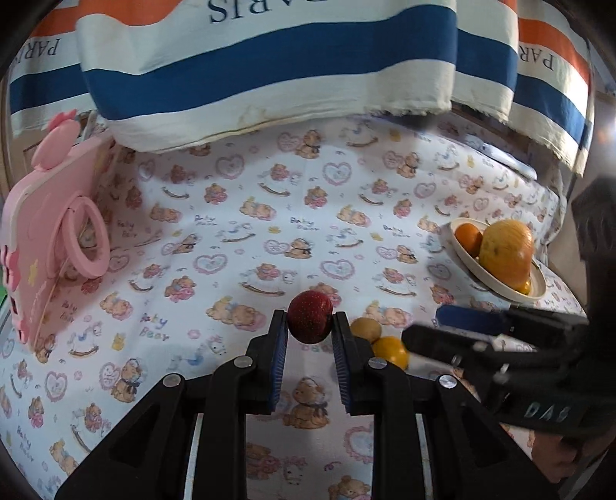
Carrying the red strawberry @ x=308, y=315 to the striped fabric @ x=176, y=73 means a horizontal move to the left in the frame.
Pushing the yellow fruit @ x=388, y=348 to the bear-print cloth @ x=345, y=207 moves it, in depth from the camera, farther
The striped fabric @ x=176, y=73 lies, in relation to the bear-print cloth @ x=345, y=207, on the left side of it in the image.
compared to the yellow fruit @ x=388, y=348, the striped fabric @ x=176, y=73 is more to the left in this shot.
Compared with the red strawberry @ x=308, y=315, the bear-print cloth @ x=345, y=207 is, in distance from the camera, farther.
